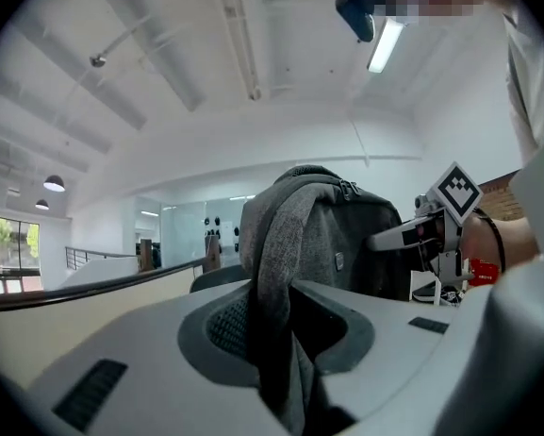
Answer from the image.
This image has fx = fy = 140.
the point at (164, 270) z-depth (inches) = 35.1
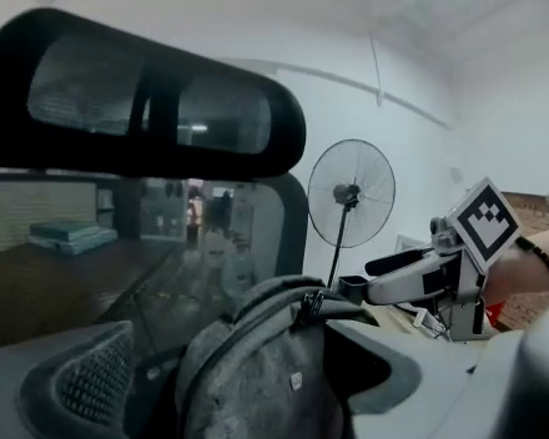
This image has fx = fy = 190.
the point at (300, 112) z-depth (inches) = 9.8
